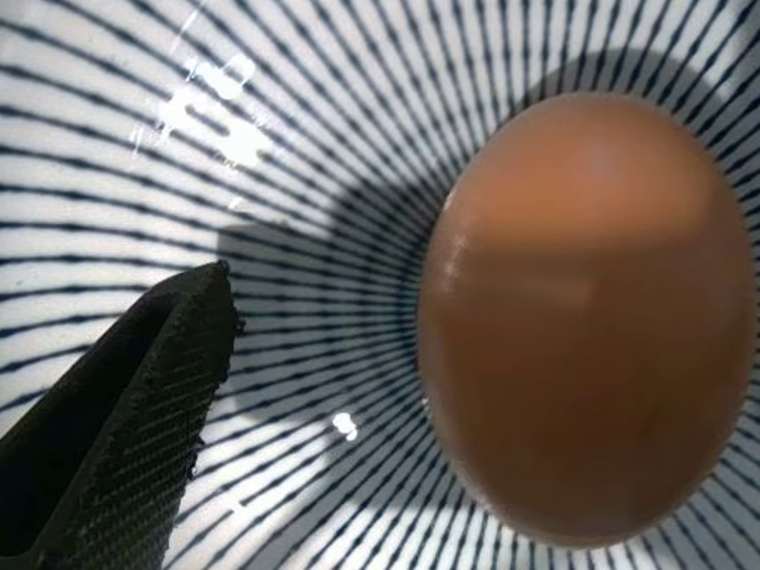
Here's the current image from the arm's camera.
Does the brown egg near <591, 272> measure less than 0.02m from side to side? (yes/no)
no
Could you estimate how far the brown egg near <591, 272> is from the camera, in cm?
10.1
